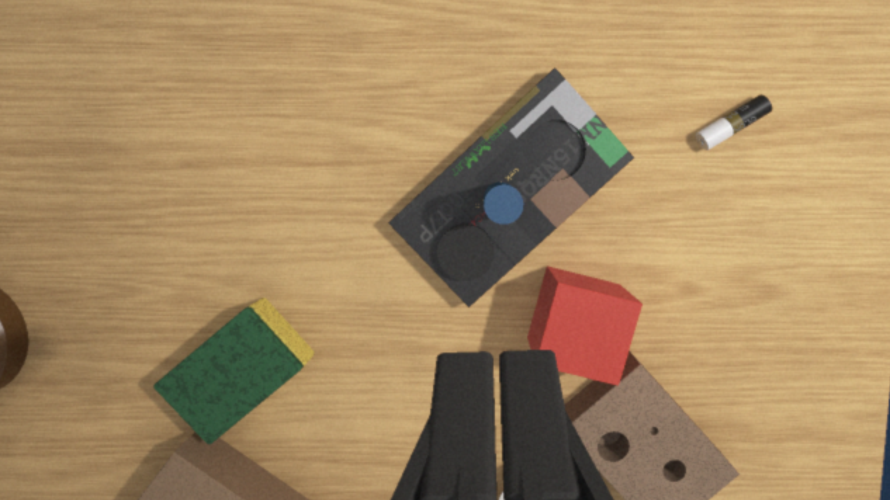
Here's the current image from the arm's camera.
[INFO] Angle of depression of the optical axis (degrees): 80
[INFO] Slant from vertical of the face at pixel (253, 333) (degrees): 90
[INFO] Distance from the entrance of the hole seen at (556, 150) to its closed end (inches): 0.2
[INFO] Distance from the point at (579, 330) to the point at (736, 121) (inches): 6.9
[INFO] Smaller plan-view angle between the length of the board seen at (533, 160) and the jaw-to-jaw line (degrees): 41
